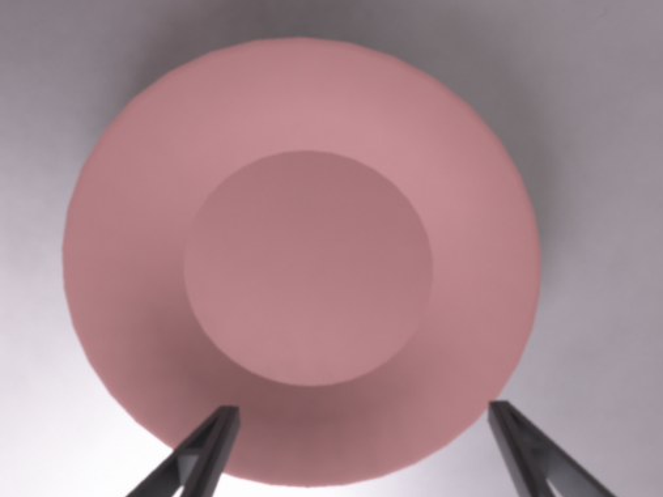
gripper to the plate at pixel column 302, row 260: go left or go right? Left.
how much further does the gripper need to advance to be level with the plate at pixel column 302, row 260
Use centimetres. 10 centimetres.
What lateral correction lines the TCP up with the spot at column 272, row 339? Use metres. Left 0.04 metres.
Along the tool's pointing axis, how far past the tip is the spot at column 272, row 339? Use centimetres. 10 centimetres.
